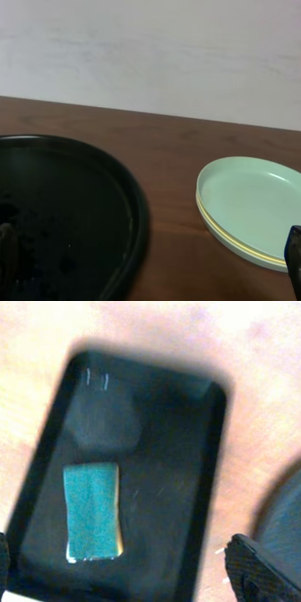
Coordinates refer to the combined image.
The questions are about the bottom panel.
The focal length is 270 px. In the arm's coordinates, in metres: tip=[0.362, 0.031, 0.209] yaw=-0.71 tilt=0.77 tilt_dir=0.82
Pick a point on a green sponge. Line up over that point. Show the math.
Green sponge: pixel (91, 509)
Spot straight below the gripper: (108, 542)
Error right in the picture: about -0.019 m
Error up in the picture: about 0.033 m
Picture right, in the arm's axes = (cos(yaw), sin(yaw)) = (cos(-0.71), sin(-0.71)) = (0.758, -0.652)
Picture up, in the arm's axes = (-sin(yaw), cos(yaw)) = (0.652, 0.758)
Move = error right * picture right + error up * picture up = -0.019 * (0.758, -0.652) + 0.033 * (0.652, 0.758) = (0.007, 0.037) m
Target = tip + move = (0.362, 0.031) + (0.007, 0.037) = (0.369, 0.068) m
Length of the move = sqrt(0.007^2 + 0.037^2) = 0.038 m
Lined up before moving (within 0.02 m)? 0.038 >= 0.02, so no
